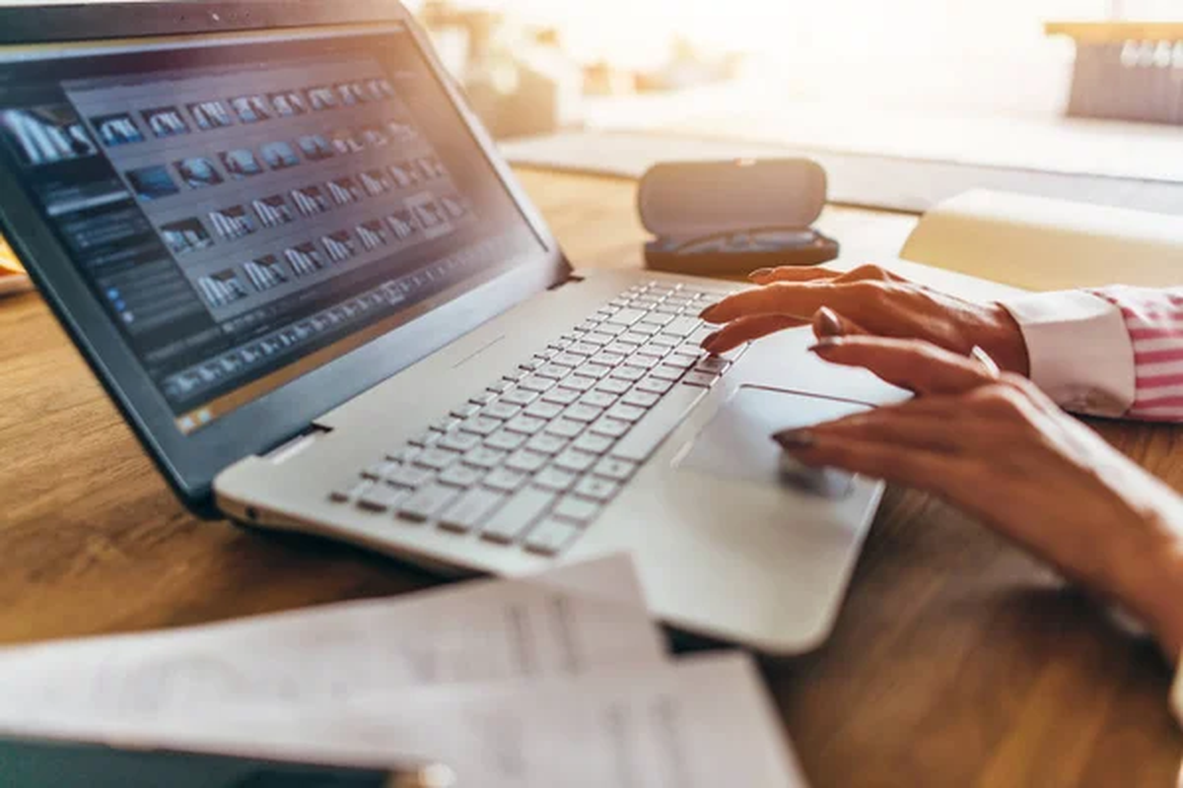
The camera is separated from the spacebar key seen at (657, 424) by 70.1 cm.
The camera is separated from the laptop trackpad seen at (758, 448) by 67.7 cm.
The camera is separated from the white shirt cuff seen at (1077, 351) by 77.3 cm.
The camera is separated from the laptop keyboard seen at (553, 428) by 69.7 cm.
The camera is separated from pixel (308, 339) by 75.8 cm.
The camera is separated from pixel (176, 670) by 54.4 cm.
